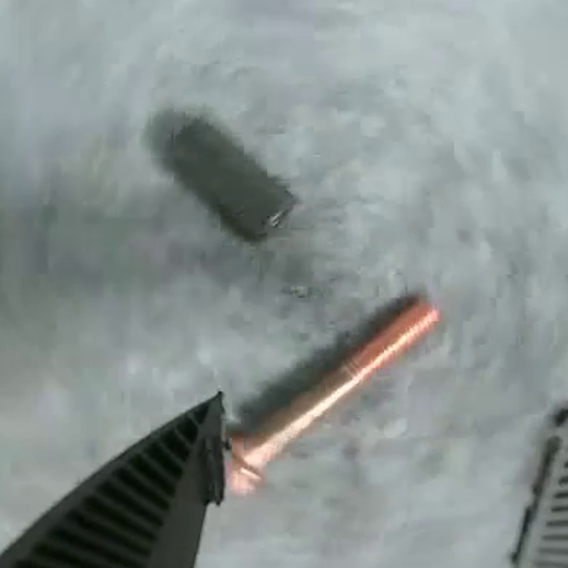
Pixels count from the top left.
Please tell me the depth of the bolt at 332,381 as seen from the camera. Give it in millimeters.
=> ~179 mm
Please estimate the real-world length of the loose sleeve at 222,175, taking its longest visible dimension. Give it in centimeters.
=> ~4.7 cm
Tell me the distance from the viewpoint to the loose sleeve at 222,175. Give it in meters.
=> ~0.174 m
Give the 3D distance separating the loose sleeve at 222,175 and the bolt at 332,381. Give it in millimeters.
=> ~62 mm
